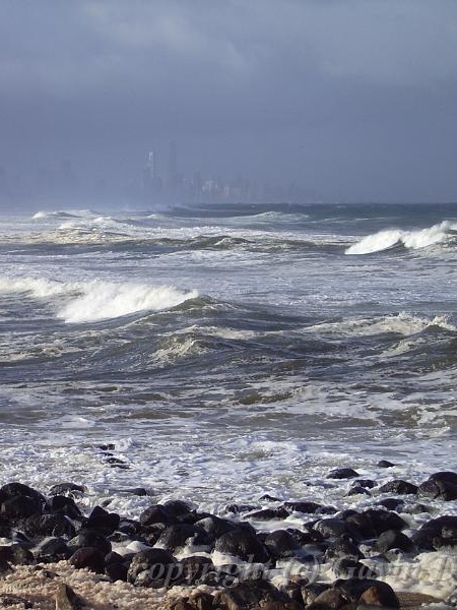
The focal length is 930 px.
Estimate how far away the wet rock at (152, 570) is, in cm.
459.0
